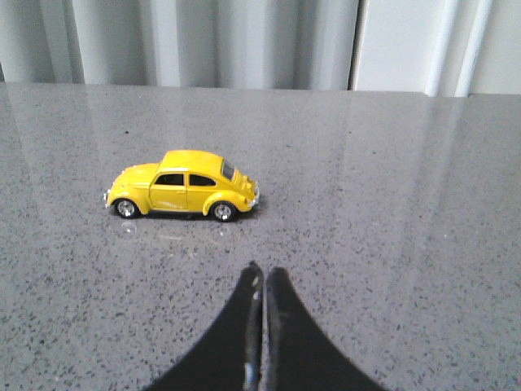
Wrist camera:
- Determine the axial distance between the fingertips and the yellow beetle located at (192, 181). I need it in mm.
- 165 mm
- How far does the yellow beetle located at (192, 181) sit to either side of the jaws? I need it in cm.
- left 4.8 cm
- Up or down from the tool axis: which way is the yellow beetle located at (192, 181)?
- down
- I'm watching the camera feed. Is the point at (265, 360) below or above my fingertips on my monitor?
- below
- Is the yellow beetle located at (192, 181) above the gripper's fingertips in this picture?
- yes
